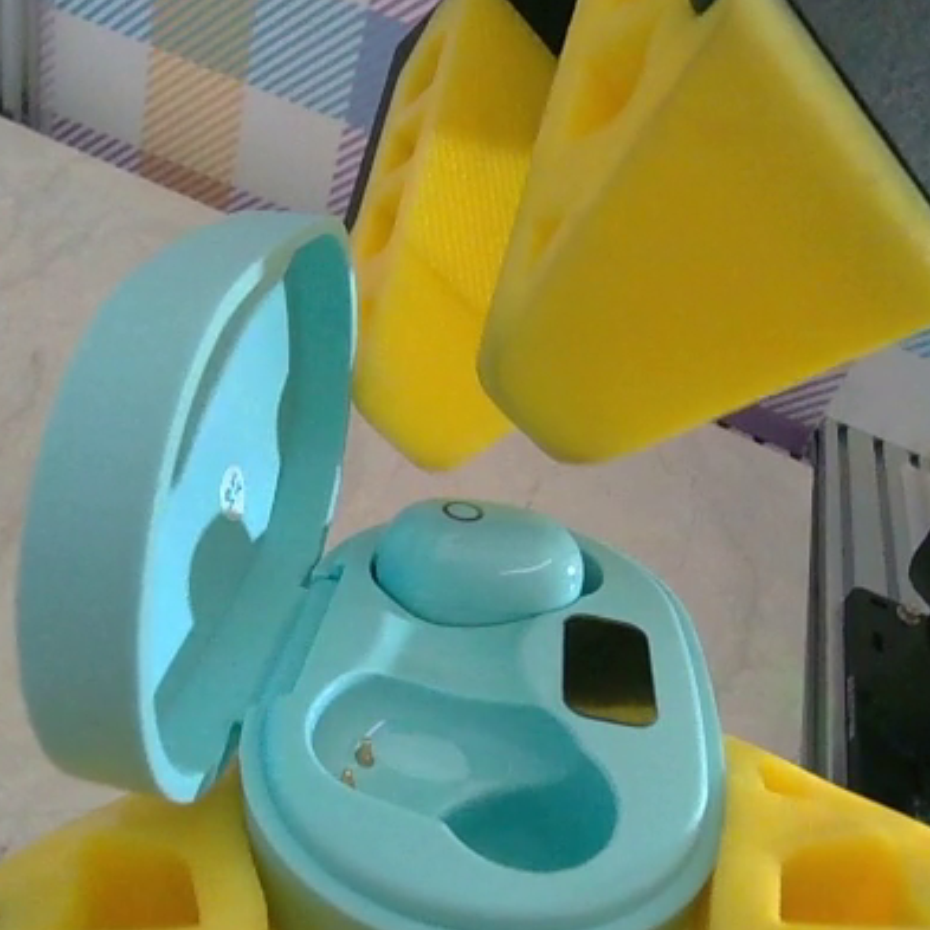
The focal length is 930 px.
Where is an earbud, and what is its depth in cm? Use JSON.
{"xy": [465, 564], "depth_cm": 8.9}
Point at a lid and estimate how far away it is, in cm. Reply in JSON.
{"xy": [145, 535], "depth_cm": 5.3}
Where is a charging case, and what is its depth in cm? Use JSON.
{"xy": [481, 805], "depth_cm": 7.4}
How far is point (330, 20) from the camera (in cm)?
69.8
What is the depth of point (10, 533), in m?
0.416
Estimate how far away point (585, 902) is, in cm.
6.0
